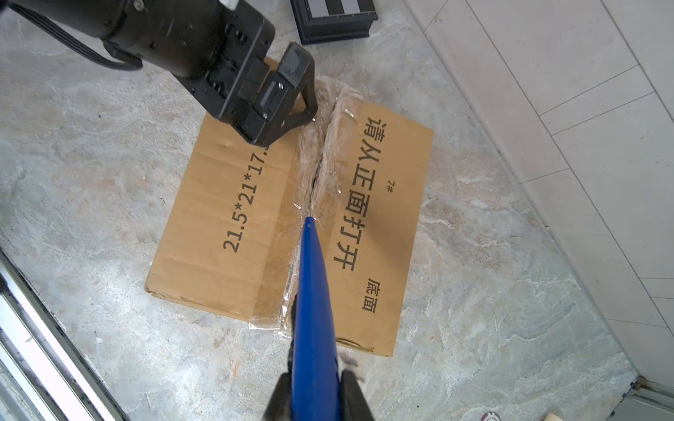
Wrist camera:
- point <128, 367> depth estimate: 32.6 centimetres
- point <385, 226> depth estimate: 26.6 centimetres
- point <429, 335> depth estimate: 46.2 centimetres
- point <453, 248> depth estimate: 50.1 centimetres
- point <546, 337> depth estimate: 53.1 centimetres
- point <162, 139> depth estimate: 38.5 centimetres
